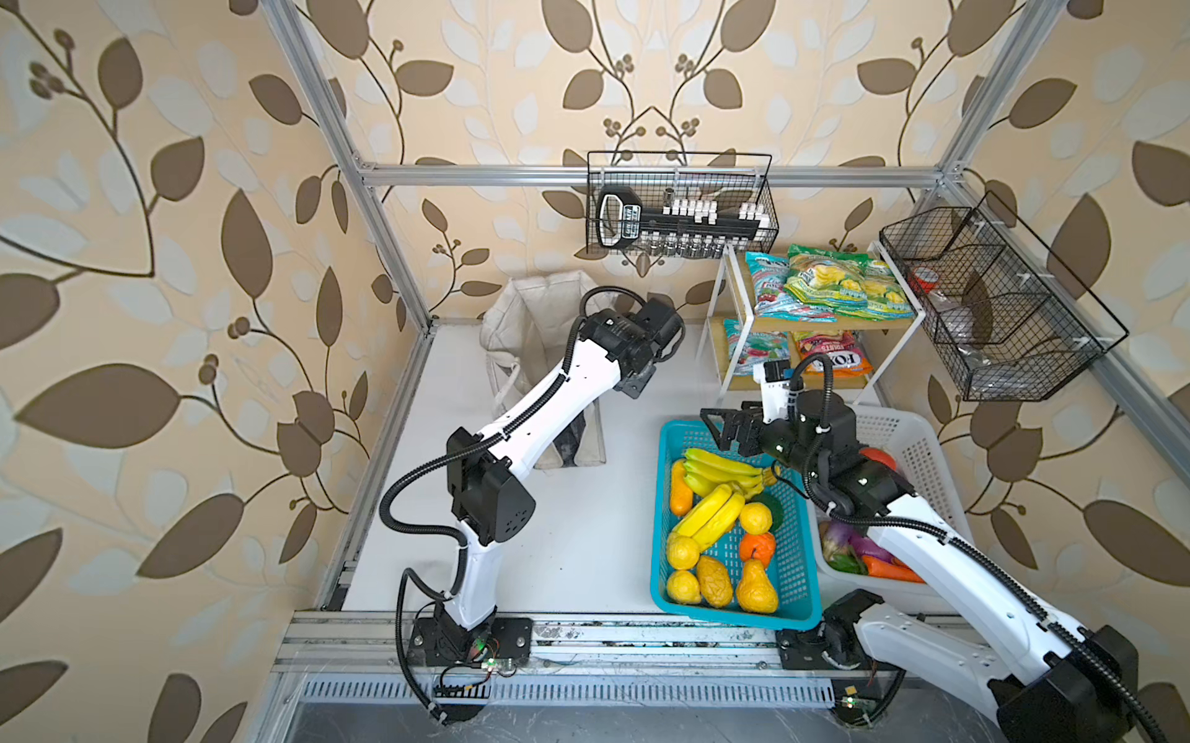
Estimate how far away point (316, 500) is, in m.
0.830
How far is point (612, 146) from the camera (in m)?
0.904
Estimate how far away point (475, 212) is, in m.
1.018
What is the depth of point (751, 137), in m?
0.891
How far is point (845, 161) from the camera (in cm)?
92.9
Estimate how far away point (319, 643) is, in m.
0.766
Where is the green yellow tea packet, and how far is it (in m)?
(817, 277), 0.757 m
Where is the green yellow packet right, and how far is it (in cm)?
(886, 298), 76.2 cm
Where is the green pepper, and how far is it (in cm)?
(848, 561), 77.5 cm
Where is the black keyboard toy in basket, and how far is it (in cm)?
(684, 224), 84.5 cm
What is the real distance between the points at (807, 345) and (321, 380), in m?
0.951
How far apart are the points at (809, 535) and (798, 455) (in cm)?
23.4
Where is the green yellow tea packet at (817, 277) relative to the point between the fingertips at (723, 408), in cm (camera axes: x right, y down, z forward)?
15.3, -22.0, -1.5
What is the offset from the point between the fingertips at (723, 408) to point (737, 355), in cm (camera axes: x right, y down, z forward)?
3.4, -9.1, 4.0
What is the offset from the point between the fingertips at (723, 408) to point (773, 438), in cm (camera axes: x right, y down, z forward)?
4.4, 3.2, -11.2
